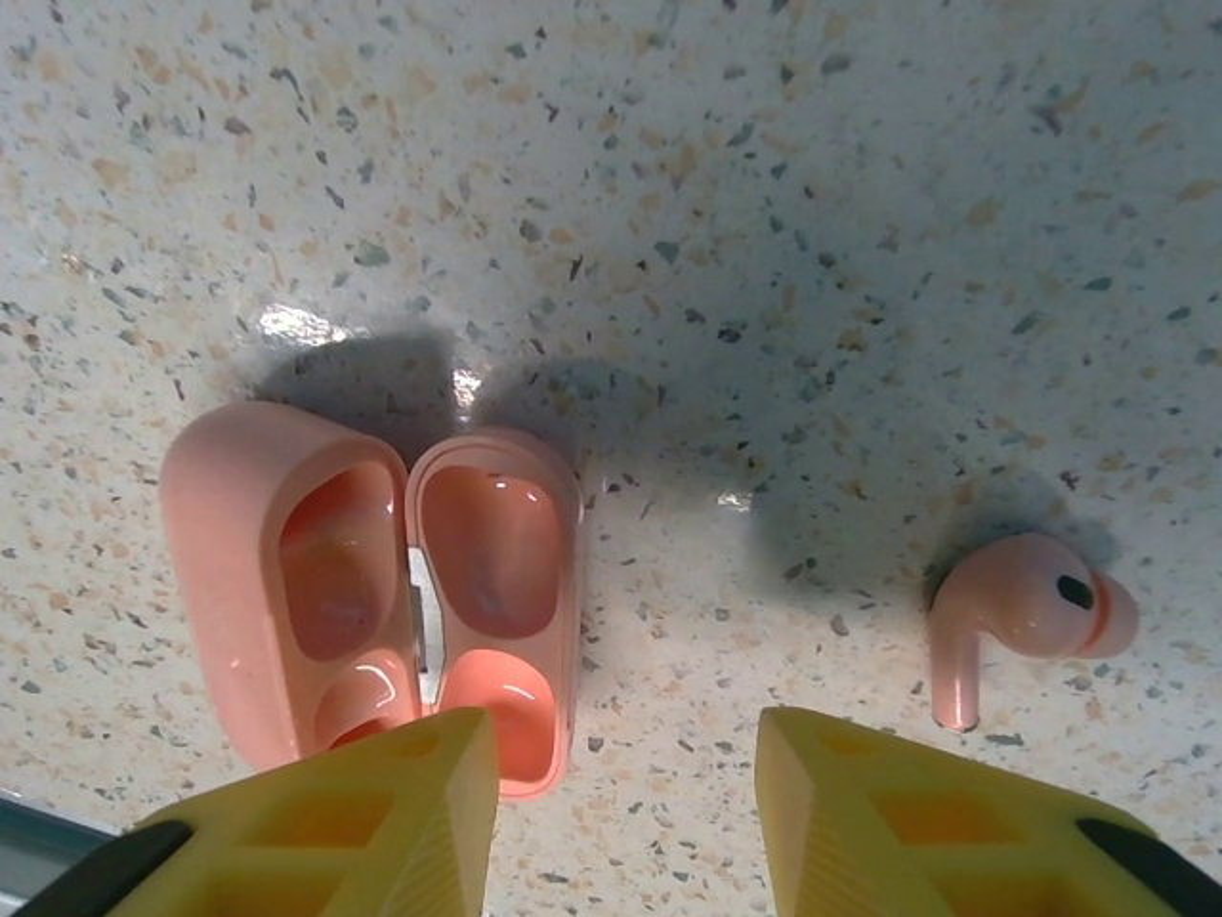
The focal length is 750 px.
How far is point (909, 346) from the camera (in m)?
0.089
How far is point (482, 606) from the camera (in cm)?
10.6
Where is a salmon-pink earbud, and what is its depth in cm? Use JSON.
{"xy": [1024, 591], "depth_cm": 8.8}
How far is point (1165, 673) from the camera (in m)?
0.105
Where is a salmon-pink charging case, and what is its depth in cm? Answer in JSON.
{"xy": [298, 520], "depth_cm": 9.1}
